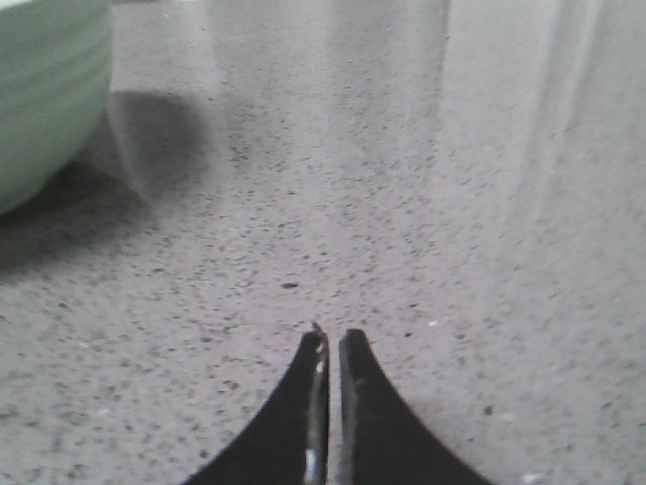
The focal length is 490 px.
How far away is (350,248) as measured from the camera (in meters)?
0.211

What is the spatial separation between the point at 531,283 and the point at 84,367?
16.3 centimetres

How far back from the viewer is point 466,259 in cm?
20.2

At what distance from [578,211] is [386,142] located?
0.108m

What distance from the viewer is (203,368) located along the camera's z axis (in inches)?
6.43

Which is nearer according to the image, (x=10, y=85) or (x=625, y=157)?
(x=10, y=85)

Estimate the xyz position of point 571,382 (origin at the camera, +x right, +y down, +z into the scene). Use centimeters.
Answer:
(7.6, 4.7, 15.6)

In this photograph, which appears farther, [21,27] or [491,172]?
[491,172]

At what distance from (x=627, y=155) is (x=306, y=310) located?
0.198m

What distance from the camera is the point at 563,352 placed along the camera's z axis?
16.5cm

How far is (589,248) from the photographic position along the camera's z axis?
0.206 metres

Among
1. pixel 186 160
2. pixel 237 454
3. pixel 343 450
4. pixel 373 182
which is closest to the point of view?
pixel 237 454

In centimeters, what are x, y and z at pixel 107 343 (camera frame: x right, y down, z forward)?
(-7.6, 3.8, 17.3)

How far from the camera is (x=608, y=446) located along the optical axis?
0.458ft

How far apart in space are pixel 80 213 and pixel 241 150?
0.299 feet

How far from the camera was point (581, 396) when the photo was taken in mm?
152

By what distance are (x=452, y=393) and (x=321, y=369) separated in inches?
2.97

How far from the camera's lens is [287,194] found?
245 mm

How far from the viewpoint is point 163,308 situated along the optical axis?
18.5 centimetres

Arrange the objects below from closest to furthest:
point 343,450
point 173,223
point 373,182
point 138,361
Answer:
point 343,450 → point 138,361 → point 173,223 → point 373,182

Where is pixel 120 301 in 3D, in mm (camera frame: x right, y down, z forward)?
(-78, 26, 189)

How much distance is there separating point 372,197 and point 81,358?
141 mm

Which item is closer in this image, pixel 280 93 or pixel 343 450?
pixel 343 450
